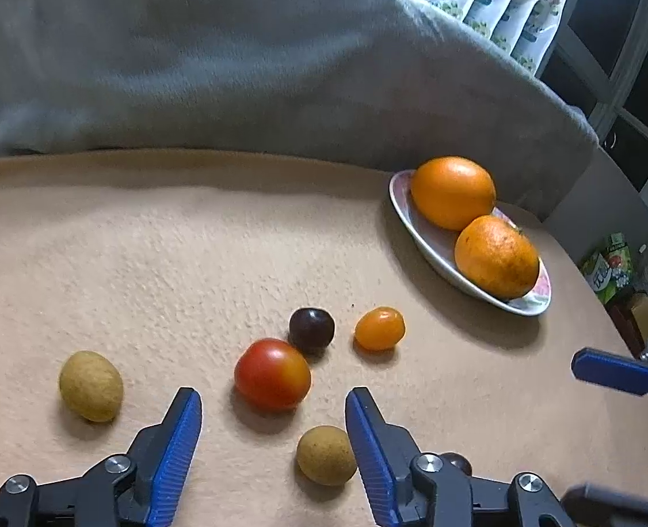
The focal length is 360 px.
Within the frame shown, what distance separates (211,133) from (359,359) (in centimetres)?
18.4

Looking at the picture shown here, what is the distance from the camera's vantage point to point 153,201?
8.49 inches

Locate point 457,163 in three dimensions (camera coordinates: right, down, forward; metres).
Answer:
(0.114, -0.086, 0.279)

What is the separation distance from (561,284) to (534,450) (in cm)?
27.3

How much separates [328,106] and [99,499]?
26.8 cm

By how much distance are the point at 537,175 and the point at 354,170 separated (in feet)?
0.98

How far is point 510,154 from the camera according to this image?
1.235ft

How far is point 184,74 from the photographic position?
196mm

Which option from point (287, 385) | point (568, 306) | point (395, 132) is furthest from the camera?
point (568, 306)

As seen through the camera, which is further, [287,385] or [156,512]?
[287,385]

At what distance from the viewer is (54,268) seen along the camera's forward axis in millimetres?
153

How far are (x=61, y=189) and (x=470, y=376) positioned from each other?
0.990 feet

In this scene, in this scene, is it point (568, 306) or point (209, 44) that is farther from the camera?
point (568, 306)

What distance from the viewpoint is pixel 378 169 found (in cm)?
32.6

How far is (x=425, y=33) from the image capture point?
237mm

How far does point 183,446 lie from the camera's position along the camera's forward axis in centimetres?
8.6

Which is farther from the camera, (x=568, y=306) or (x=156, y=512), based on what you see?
(x=568, y=306)

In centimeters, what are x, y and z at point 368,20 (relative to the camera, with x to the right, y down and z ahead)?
(3.9, -18.2, 21.8)

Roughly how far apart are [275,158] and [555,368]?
0.30m

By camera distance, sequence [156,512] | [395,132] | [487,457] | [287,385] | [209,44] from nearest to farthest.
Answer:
[156,512], [287,385], [487,457], [209,44], [395,132]

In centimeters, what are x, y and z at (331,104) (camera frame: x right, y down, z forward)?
(0.9, -12.1, 25.2)

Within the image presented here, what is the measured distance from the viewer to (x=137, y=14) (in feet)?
0.53

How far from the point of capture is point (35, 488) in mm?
49
